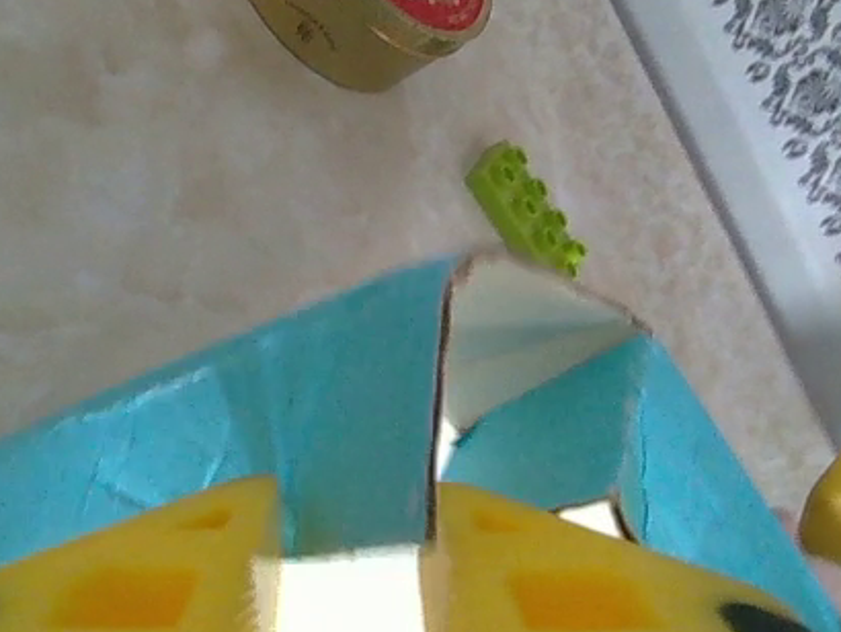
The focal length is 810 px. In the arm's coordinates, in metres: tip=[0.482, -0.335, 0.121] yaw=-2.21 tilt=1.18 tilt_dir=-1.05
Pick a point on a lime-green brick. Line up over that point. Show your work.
Lime-green brick: pixel (507, 189)
Where the gripper would land: (352, 521)
Gap right in the image: about 0.163 m
Gap up in the image: about 0.163 m
Image right, in the arm's axes = (cos(yaw), sin(yaw)) = (cos(-2.21), sin(-2.21)) = (-0.597, -0.803)
Image up, in the arm's axes = (-sin(yaw), cos(yaw)) = (0.803, -0.597)
Move = gap right * image right + gap up * image up = 0.163 * (-0.597, -0.803) + 0.163 * (0.803, -0.597) = (0.034, -0.228) m
Goal = tip + move = (0.482, -0.335) + (0.034, -0.228) = (0.516, -0.563) m
Length of the move = sqrt(0.034^2 + (-0.228)^2) = 0.231 m
Lined up before moving (within 0.02 m)? 0.231 >= 0.02, so no
